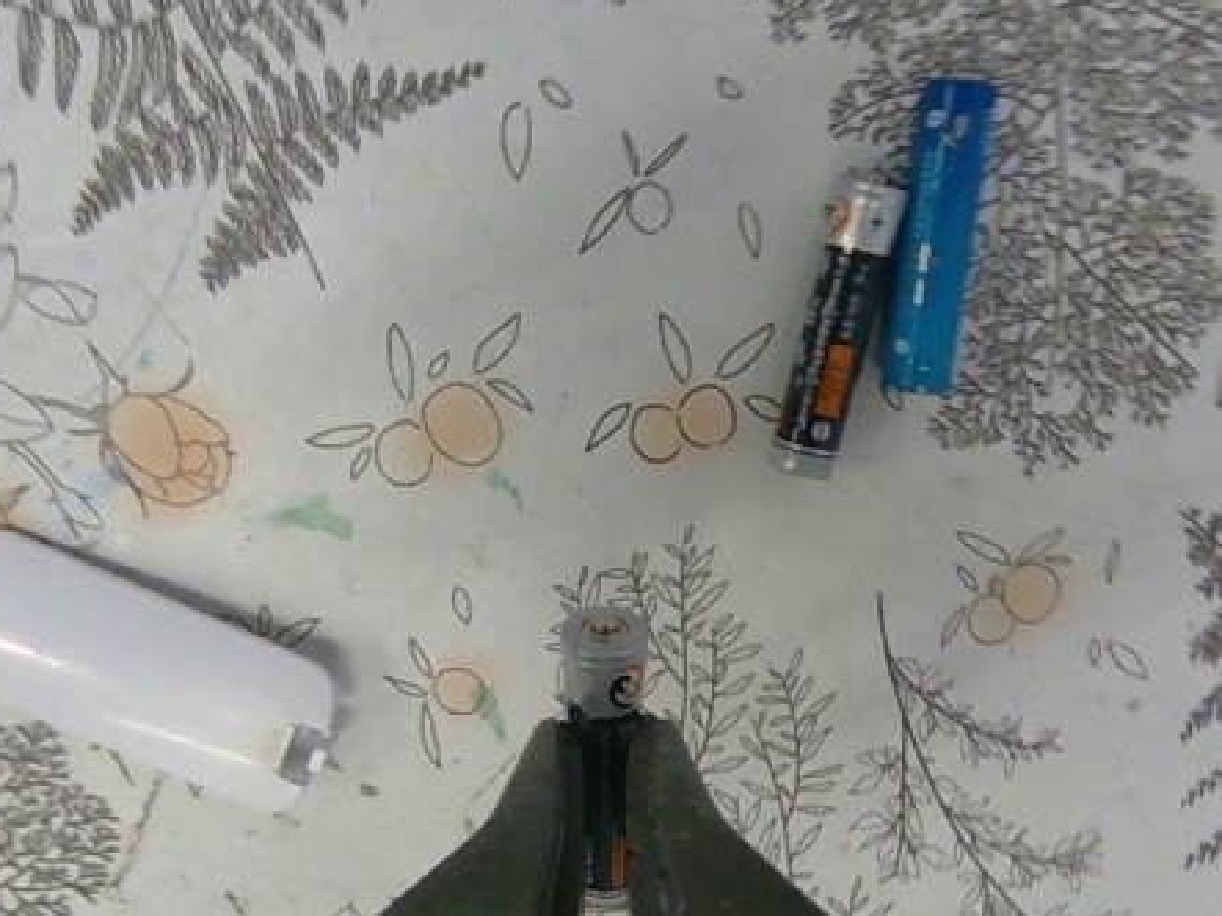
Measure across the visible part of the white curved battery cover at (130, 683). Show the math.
Actual span ≈ 2.5 cm
Edge pixels: (105, 743), (168, 599)
Span in pixels = √((168 - 105)² + (743 - 599)²) = 157 px
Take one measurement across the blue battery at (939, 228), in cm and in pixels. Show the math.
Actual span ≈ 4.2 cm
Edge pixels: (916, 390), (962, 79)
Span in pixels = √((962 - 916)² + (390 - 79)²) = 314 px
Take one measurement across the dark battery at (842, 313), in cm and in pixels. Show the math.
Actual span ≈ 4.1 cm
Edge pixels: (803, 475), (874, 186)
Span in pixels = √((874 - 803)² + (475 - 186)²) = 298 px
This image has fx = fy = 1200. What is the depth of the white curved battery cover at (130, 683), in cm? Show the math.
Depth = focal length · actual span / span in pixels = 1200 · 2.5 / 157 = 19.1 cm
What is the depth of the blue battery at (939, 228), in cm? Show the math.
Depth = focal length · actual span / span in pixels = 1200 · 4.2 / 314 = 16.1 cm
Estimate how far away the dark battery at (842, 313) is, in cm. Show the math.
Depth = focal length · actual span / span in pixels = 1200 · 4.1 / 298 = 16.5 cm
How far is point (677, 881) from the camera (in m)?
0.09
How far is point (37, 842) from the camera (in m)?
0.20
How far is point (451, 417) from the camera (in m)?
0.18
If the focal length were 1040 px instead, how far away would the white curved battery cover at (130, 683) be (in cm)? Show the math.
Depth = focal length · actual span / span in pixels = 1040 · 2.5 / 157 = 16.6 cm
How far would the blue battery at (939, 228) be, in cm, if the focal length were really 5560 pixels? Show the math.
Depth = focal length · actual span / span in pixels = 5560 · 4.2 / 314 = 74.4 cm
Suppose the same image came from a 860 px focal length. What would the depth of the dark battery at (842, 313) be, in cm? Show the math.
Depth = focal length · actual span / span in pixels = 860 · 4.1 / 298 = 11.8 cm
